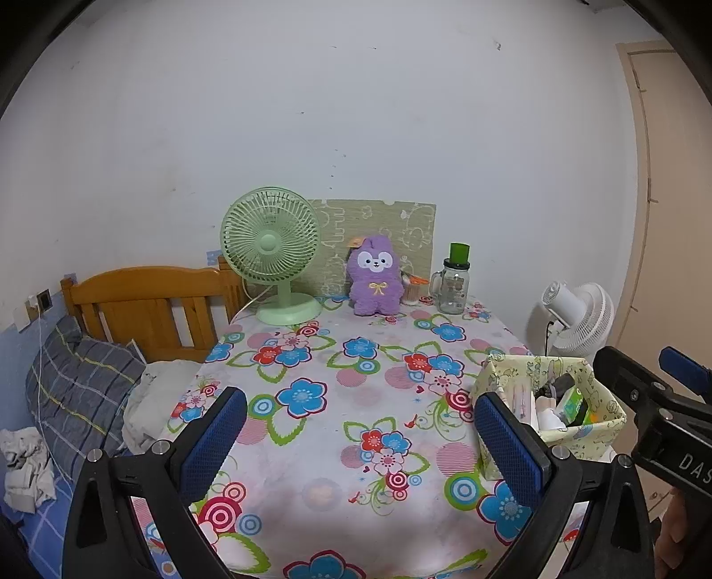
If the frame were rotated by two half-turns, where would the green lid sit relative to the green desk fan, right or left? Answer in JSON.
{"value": "right"}
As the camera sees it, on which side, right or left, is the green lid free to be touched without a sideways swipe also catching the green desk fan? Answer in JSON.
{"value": "right"}
